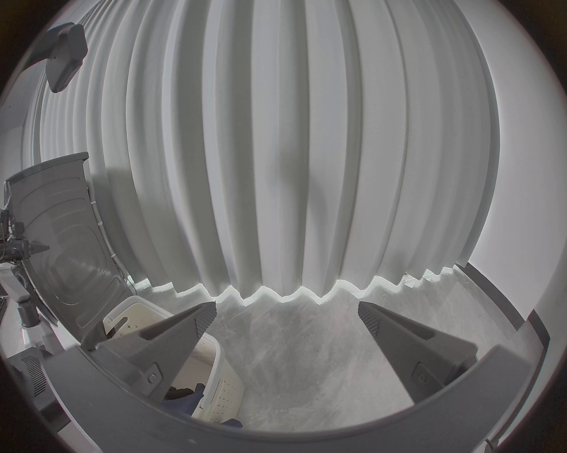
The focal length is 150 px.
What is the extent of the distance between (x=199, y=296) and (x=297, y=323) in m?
0.56

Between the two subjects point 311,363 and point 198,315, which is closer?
point 198,315

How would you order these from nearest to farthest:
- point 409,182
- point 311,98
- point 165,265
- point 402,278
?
point 311,98 < point 409,182 < point 165,265 < point 402,278

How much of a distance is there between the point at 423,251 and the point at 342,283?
51.6cm

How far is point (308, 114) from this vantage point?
46.1cm

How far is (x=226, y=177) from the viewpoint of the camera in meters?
0.49

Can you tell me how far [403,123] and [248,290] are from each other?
98.7 cm

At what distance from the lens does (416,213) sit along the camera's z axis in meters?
0.58

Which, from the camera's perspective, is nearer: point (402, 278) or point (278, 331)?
point (278, 331)

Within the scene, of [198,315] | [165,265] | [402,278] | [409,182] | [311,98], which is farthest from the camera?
[402,278]

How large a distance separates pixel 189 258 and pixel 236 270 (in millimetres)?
292

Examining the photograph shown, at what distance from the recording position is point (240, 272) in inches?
26.20

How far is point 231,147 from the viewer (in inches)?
18.37

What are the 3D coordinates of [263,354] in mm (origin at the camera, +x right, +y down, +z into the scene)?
(-80, 512, 494)

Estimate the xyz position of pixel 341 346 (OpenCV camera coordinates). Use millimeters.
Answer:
(236, 498, 506)

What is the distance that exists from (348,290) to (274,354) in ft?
1.69

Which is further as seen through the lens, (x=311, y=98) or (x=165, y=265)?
(x=165, y=265)

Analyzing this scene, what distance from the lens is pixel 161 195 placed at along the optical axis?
1.853 feet

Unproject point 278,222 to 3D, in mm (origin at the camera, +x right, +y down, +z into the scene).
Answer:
(-18, -12, 578)

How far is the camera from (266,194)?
0.56 meters

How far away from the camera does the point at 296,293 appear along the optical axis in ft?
2.61

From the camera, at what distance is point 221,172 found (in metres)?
0.48

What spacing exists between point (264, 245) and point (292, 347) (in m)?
0.45
